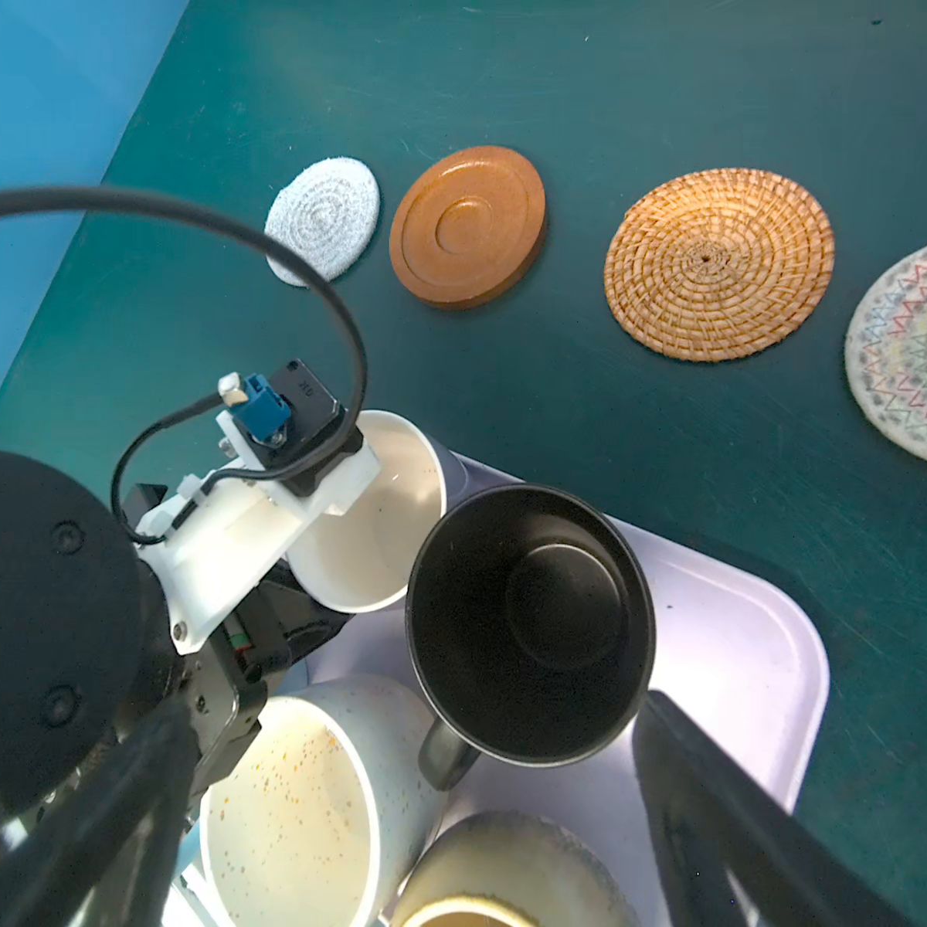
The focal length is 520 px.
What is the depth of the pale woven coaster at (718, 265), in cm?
28.9
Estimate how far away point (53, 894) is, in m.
0.061
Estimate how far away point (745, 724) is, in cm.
23.0
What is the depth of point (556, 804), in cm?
25.3
